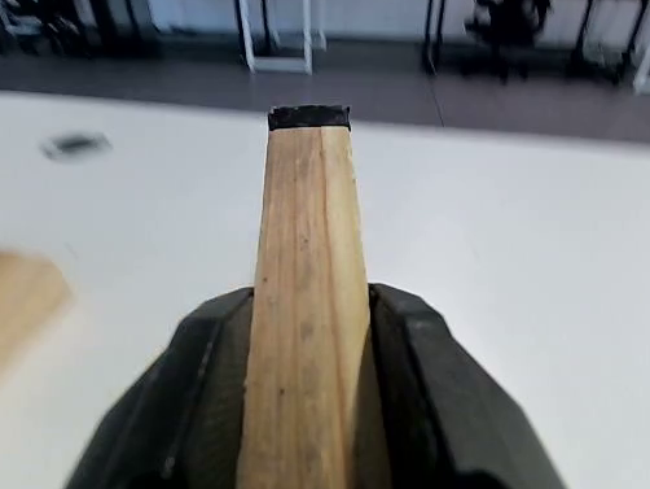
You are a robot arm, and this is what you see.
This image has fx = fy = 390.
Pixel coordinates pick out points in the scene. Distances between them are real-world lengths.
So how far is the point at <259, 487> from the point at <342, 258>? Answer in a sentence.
The distance separating the point at <259, 487> and the point at <342, 258> is roughly 0.050 metres.
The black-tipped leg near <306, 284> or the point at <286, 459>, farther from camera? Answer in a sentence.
Of the two, the black-tipped leg near <306, 284> and the point at <286, 459>, the farther is the black-tipped leg near <306, 284>.
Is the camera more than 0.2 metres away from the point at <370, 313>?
No
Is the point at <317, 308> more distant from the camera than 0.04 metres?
Yes
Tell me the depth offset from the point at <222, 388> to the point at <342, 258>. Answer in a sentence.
Depth-wise, the point at <342, 258> exceeds the point at <222, 388> by 0.029 metres.
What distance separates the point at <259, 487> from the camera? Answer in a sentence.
In this image, the depth of the point at <259, 487> is roughly 0.067 metres.
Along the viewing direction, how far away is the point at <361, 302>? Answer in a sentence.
The distance between the lens and the point at <361, 302> is 0.088 metres.
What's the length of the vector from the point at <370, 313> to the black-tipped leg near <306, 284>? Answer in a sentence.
Measured in 3D, the distance from the point at <370, 313> to the black-tipped leg near <306, 284> is 0.016 metres.
